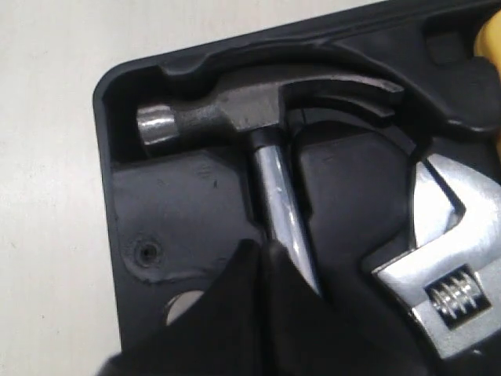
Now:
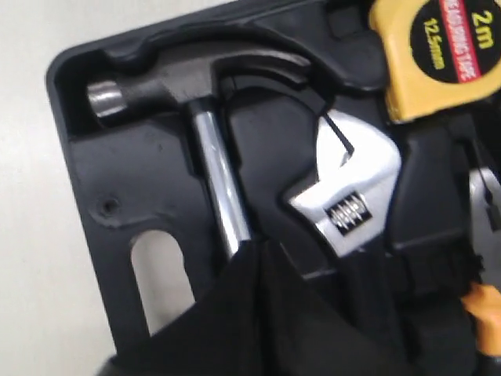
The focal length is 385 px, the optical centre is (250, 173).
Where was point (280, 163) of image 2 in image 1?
[362, 217]
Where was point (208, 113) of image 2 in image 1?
[274, 147]
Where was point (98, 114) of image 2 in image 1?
[146, 142]
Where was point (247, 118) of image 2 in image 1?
[321, 157]
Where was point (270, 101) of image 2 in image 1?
[352, 138]
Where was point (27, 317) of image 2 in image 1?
out of view
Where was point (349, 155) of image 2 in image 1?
[458, 214]
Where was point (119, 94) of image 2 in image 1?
[172, 120]
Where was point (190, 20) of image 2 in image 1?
[263, 38]
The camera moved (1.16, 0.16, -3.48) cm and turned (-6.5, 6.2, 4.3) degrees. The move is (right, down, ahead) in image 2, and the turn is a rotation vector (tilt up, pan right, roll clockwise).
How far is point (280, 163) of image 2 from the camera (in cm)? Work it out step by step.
In image 1: (362, 217)
Lens distortion: small
With the camera's turn undone = (362, 217) rotated by (6.5, -6.2, -4.3) degrees = (319, 166)
Shift in x = 319 - 280 = 39 px
Pixels from centre = 319 - 250 = 69 px
Depth = (focal length · move right - pixels from centre · move ahead) / shift = (385 · 1.16 - 69 · (-3.48)) / 39 = (446.6 - (-240.12)) / 39 = 686.72 / 39 = 17.6 cm
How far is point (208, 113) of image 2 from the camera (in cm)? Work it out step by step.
In image 1: (274, 147)
Lens distortion: small
With the camera's turn undone = (274, 147) rotated by (6.5, -6.2, -4.3) degrees = (229, 102)
Shift in x = 229 - 208 = 21 px
Pixels from centre = 229 - 250 = -21 px
Depth = (focal length · move right - pixels from centre · move ahead) / shift = (385 · 1.16 - (-21) · (-3.48)) / 21 = (446.6 - 73.08) / 21 = 373.52 / 21 = 17.8 cm
